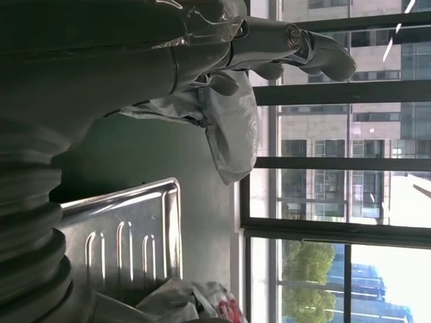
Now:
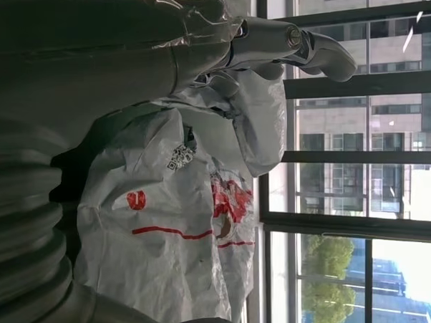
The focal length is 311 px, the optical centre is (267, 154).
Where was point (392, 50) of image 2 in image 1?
[373, 59]
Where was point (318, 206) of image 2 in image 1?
[300, 212]
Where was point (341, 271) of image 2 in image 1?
[322, 277]
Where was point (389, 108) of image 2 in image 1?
[370, 116]
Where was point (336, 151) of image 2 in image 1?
[318, 157]
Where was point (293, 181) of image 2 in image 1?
[274, 187]
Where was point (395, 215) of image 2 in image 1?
[375, 221]
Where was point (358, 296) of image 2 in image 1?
[338, 301]
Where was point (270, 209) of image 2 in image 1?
[251, 215]
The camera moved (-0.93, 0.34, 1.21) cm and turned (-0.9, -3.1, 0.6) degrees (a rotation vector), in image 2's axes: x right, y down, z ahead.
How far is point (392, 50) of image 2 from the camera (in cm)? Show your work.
In image 1: (373, 59)
Lens distortion: small
Corrected for the turn = (373, 59) rotated by (0.9, 3.1, -0.6) degrees = (392, 50)
Shift in x = 392 − 392 = 0 px, too small to triangulate
Estimated depth ≈ 269.3 cm
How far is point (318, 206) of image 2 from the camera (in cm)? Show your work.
In image 1: (300, 212)
Lens distortion: small
Corrected for the turn = (300, 212) rotated by (0.9, 3.1, -0.6) degrees = (318, 207)
Shift in y = 207 − 206 = 1 px, too small to triangulate
Estimated depth ≈ 301.7 cm
